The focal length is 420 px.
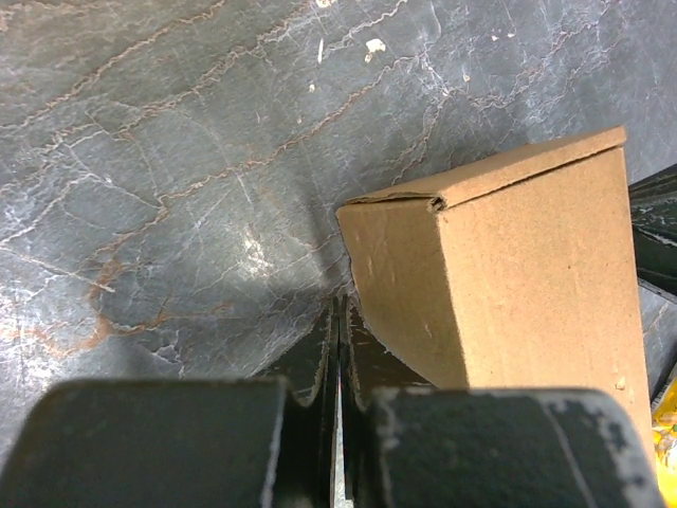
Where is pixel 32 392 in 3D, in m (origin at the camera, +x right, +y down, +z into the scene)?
(-0.026, 0.011, 0.034)

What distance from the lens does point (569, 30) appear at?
20.6 centimetres

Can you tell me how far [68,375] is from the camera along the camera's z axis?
115mm

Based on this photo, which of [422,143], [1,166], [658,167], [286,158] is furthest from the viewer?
[658,167]

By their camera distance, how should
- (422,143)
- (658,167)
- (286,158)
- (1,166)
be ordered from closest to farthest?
(1,166) < (286,158) < (422,143) < (658,167)

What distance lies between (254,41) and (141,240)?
0.07m

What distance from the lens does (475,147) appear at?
18.1 cm

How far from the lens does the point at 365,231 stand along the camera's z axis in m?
0.14

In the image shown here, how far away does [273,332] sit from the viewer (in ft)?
0.47

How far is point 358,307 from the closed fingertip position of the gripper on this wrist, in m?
0.01

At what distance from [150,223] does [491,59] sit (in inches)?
6.15

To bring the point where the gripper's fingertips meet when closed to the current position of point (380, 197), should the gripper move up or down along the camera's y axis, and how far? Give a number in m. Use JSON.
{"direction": "up", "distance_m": 0.038}

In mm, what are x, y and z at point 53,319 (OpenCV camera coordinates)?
(-80, 18, 112)

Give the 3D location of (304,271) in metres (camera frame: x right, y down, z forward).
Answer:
(-0.014, 0.006, 0.147)

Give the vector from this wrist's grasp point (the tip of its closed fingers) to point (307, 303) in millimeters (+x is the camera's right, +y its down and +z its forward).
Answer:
(-11, -2, -1)

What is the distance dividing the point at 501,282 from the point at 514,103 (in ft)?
0.36

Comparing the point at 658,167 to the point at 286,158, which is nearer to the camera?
the point at 286,158

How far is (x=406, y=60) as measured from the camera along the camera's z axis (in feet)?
0.53

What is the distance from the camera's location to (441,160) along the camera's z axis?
173 millimetres

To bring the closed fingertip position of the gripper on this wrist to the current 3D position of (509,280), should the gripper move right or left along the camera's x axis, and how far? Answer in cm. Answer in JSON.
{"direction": "right", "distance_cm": 5.1}

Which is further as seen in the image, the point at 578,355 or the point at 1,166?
the point at 578,355

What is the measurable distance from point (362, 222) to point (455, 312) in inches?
1.73

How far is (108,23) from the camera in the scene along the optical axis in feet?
0.37

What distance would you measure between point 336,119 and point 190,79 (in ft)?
0.16

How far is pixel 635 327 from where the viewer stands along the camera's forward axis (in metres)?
0.16

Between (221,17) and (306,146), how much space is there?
1.83 inches
